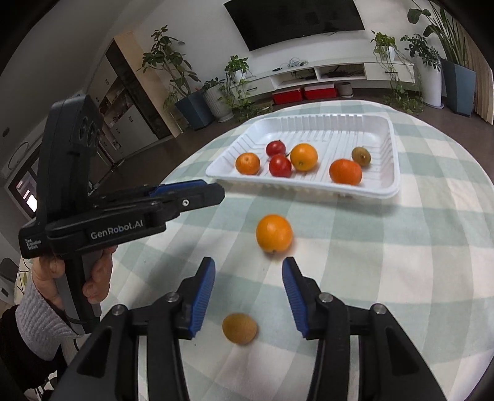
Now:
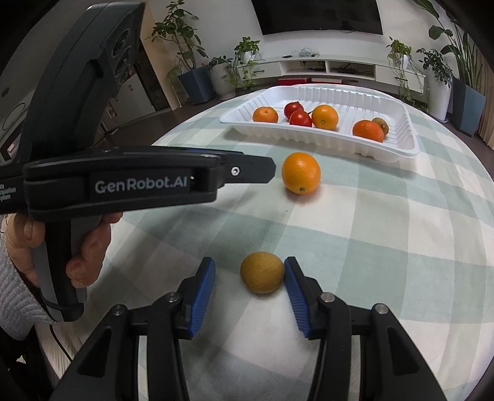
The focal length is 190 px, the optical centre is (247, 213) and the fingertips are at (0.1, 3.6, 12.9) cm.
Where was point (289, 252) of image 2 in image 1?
[263, 309]
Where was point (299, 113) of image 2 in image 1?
[278, 158]
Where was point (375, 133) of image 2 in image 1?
[351, 174]
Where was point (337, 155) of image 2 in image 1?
[316, 200]
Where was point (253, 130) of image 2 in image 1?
[236, 180]
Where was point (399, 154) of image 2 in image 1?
[376, 196]
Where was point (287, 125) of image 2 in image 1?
[266, 176]
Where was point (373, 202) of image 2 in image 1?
[345, 254]
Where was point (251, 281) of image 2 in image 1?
[230, 337]
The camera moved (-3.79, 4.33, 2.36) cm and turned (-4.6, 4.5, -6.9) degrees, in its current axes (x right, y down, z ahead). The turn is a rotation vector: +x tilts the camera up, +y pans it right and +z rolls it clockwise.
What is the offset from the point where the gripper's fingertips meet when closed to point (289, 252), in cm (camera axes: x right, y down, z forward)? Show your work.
In image 1: (263, 309)
Lens distortion: small
Corrected for the turn = (263, 309) rotated by (4.6, -4.5, 6.9) degrees = (237, 291)
Shift in x = 237 - 289 = -52 px
Pixels from centre = 237 - 247 = -10 px
Depth = (focal length · move right - pixels from centre · move ahead) / shift = (190 · (-3.79) - (-10) · 2.36) / (-52) = (-720.1 - (-23.6)) / (-52) = -696.5 / (-52) = 13.4 cm
Right of the camera = (x - centre x) · depth / focal length = (289 - 247) · 13.4 / 190 = 3.0 cm
Down from the camera = (y - centre y) · depth / focal length = (252 - 213) · 13.4 / 190 = 2.8 cm
Offset = (right, down, depth) - fingertips = (3.0, 2.8, 13.4) - (0.1, 3.6, 12.9) = (2.9, -0.8, 0.5) cm
If I closed now, would that point be between the fingertips? maybe
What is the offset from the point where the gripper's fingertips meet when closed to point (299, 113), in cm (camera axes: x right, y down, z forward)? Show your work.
In image 1: (278, 158)
Lens distortion: too large to triangulate
Depth ≈ 22.0 cm
Right of the camera ≈ 7.0 cm
Down from the camera ≈ -13.3 cm
Offset = (right, down, depth) - fingertips = (7.0, -13.3, 22.0) - (0.1, 3.6, 12.9) = (6.9, -16.9, 9.1) cm
If I closed now, would that point be between the fingertips? no
